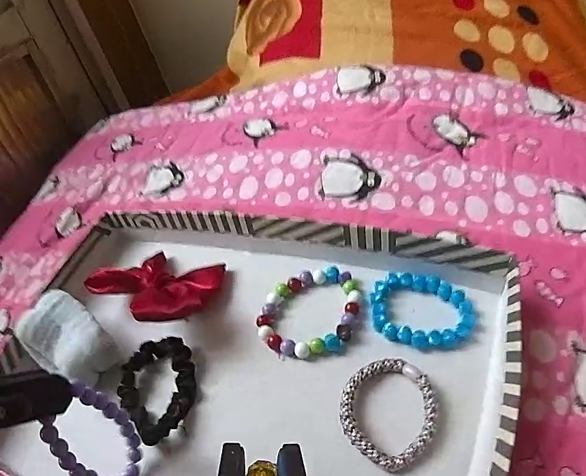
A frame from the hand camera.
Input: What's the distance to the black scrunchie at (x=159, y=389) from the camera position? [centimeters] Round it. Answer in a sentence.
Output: Seen from the camera, the black scrunchie at (x=159, y=389) lies at a depth of 24 cm.
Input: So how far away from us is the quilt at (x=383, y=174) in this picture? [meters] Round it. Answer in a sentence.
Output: Seen from the camera, the quilt at (x=383, y=174) lies at a depth of 0.34 m.
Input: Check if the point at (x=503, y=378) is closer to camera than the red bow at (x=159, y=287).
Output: yes
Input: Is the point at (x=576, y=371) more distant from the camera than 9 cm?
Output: yes
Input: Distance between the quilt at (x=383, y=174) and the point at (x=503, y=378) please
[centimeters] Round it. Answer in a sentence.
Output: Measured point to point, the quilt at (x=383, y=174) and the point at (x=503, y=378) are 20 cm apart.
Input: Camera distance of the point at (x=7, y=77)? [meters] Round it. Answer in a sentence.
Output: The depth of the point at (x=7, y=77) is 0.54 m.
